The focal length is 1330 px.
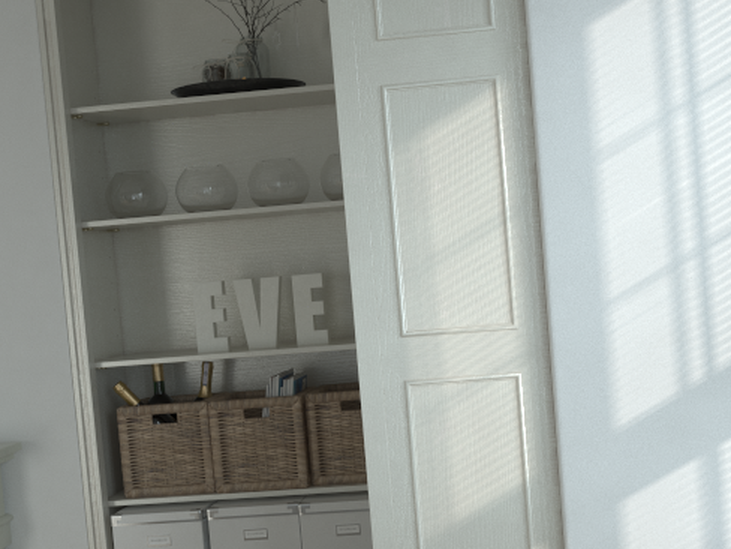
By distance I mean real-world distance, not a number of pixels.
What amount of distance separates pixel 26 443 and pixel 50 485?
14 cm

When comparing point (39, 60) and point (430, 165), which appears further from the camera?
point (39, 60)

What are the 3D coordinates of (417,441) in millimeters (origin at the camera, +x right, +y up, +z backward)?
(108, -348, -2751)

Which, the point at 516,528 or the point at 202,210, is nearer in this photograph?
the point at 516,528

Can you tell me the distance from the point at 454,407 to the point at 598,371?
31cm

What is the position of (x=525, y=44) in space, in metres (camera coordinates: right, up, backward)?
(0.32, 0.46, -2.70)

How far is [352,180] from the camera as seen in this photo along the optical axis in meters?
2.76

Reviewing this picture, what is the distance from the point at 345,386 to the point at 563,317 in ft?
4.96

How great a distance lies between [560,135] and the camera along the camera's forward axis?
2660 millimetres

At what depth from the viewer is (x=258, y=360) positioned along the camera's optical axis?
13.7 ft

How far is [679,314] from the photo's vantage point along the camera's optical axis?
263 centimetres

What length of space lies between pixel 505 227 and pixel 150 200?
5.02 ft

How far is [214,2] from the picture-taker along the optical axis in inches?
164

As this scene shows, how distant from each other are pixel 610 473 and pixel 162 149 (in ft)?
6.78

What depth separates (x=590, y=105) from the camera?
265 centimetres

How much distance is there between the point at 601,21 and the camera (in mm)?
2645

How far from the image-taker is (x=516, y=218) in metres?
2.71

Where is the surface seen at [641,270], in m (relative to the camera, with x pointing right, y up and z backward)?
(0.55, 0.01, -2.64)

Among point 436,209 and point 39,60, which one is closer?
point 436,209

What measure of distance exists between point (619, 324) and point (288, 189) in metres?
1.46

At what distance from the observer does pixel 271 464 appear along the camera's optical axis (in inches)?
151
